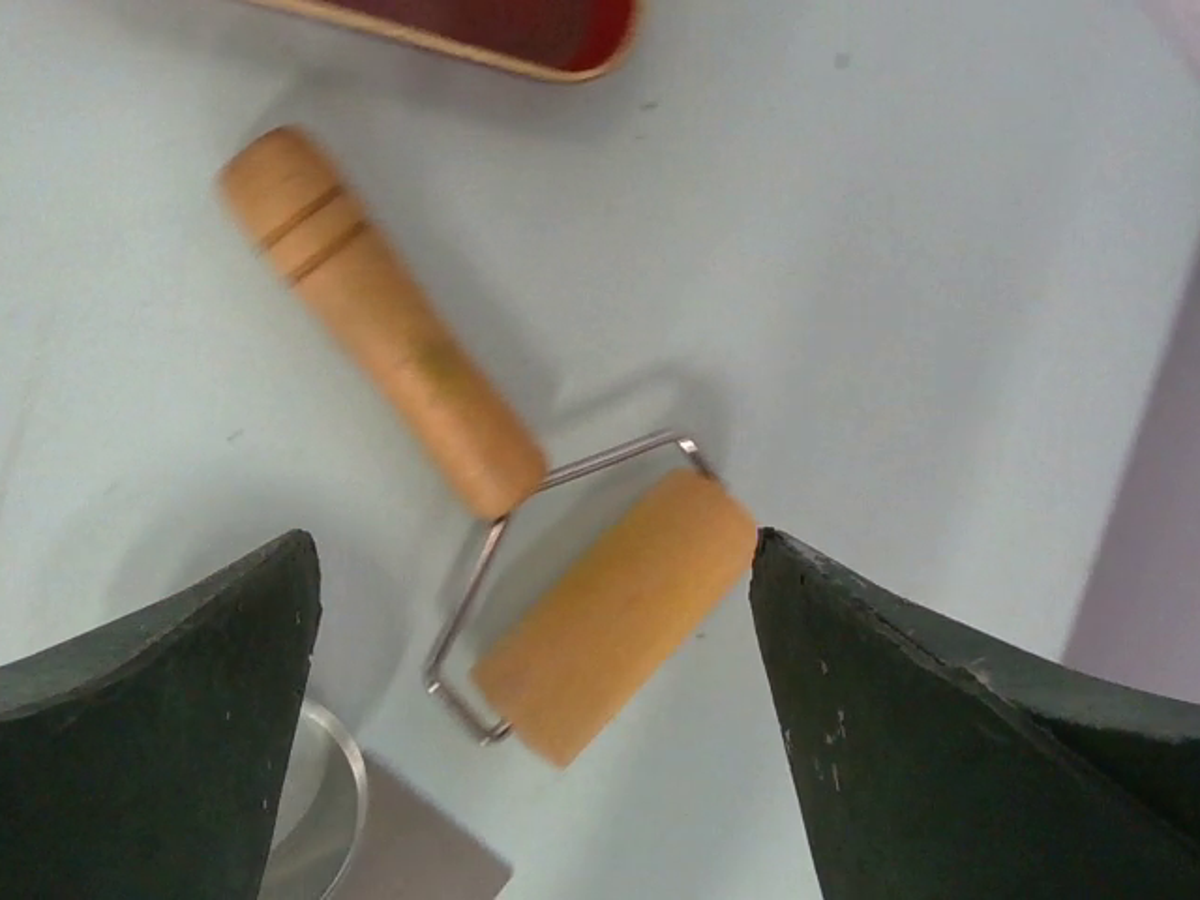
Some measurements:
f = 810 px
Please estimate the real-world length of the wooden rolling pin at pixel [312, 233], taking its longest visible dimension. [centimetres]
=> 11.4 cm
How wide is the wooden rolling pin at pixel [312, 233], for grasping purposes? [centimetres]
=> 2.5 cm
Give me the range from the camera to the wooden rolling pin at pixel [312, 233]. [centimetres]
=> 19.9 cm
